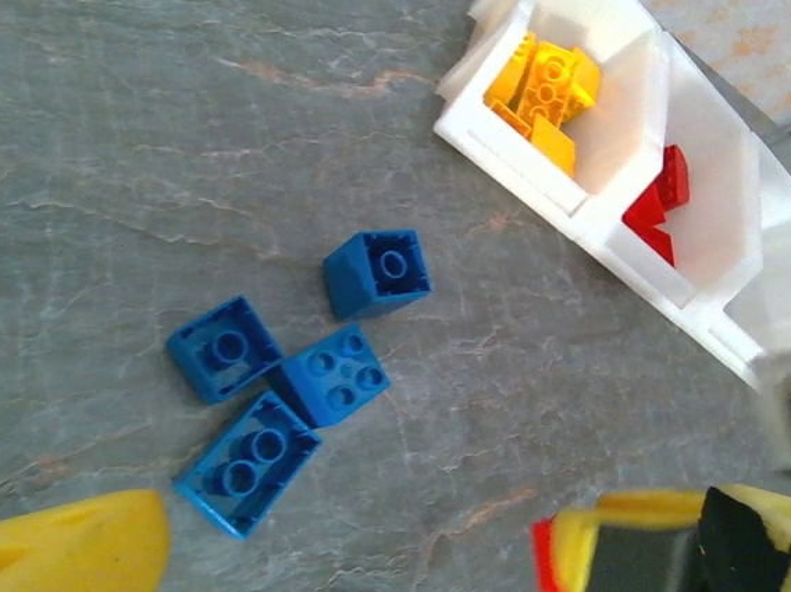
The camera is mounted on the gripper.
Q1. To set a cup at the far left of the pair in the image, next to which object should it go, the blue brick at x=237, y=481 or the yellow lego at x=548, y=138?
Options: the yellow lego | the blue brick
A1. the blue brick

Q2. A hand sweeping in sideways from the left side of the frame would come level with which one first, the blue brick at x=237, y=481 or the blue lego at x=376, y=275?
Options: the blue lego | the blue brick
A2. the blue brick

Q3. If this were one lens of a stereo pair, which would show the larger disparity between left and right images: the yellow lego at x=548, y=138 or the blue brick at x=237, y=481?
Options: the yellow lego | the blue brick
A3. the blue brick

Q4. Would sliding the yellow lego at x=548, y=138 a little rightward in the image bring it nearer to the blue lego at x=376, y=275?
Options: no | yes
A4. no

Q5. Would a camera move just long enough to touch the blue brick at x=237, y=481 be too short to touch the yellow lego at x=548, y=138?
Options: no | yes
A5. yes

